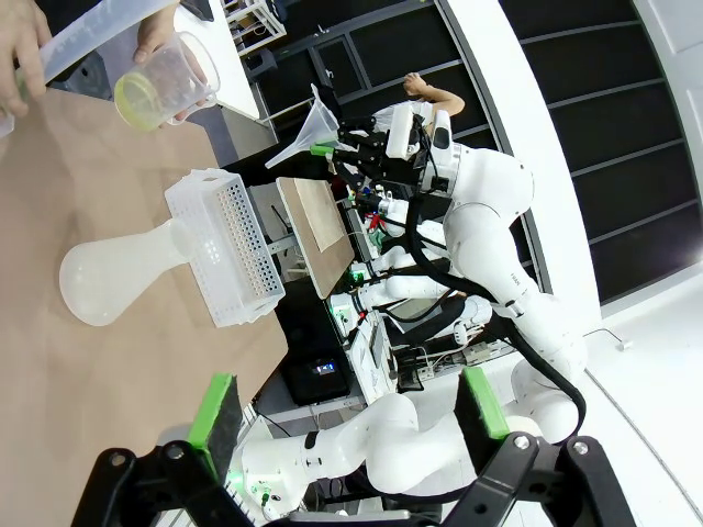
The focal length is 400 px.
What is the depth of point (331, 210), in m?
2.490
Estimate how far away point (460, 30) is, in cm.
372.6
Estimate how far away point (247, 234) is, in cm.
86.1
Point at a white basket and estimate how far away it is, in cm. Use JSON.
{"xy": [233, 266], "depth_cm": 83.0}
